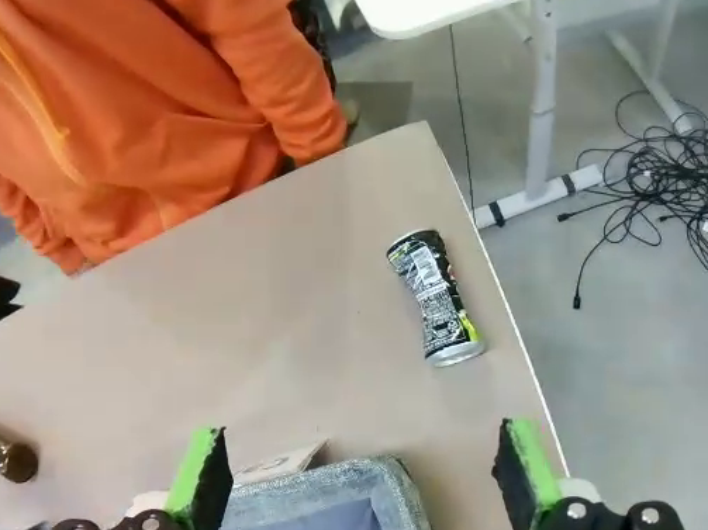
What is the true 3D distance from the spot at (698, 255) to the spot at (196, 388)?
about 132.6 cm
If you measured from the camera, how much farther would the spot at (698, 255) be than the black can at (437, 295)?
about 77.0 cm
Could you estimate how far the spot at (587, 75) is from the camera?
about 148.2 cm
I'd like the distance from the camera to the spot at (196, 388).
about 49.2 cm
Estimate depth: the spot at (446, 363).
about 42.1 cm
